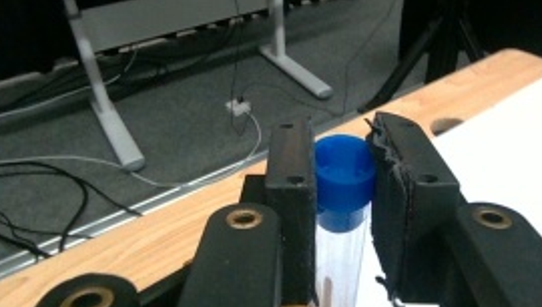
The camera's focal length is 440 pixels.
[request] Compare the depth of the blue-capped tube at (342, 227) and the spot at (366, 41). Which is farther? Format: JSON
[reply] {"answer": "spot at (366, 41)"}
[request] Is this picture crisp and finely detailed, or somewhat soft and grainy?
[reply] The picture is somewhat soft and grainy, with limited fine detail.
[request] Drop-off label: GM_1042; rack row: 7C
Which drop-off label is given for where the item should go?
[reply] The drop-off label is GM_1042.
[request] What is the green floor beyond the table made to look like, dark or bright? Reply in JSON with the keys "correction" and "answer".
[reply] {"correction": "The floor is grey, not green.", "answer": "dark"}
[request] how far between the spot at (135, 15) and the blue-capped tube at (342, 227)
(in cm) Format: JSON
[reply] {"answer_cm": 162}
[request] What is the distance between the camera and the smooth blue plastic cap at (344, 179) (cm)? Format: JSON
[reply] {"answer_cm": 9}
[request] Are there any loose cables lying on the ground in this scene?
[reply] Yes, there are several.
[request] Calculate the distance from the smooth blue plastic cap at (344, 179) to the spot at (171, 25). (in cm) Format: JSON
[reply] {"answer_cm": 167}
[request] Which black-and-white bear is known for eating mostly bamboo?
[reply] The giant panda eats mostly bamboo.
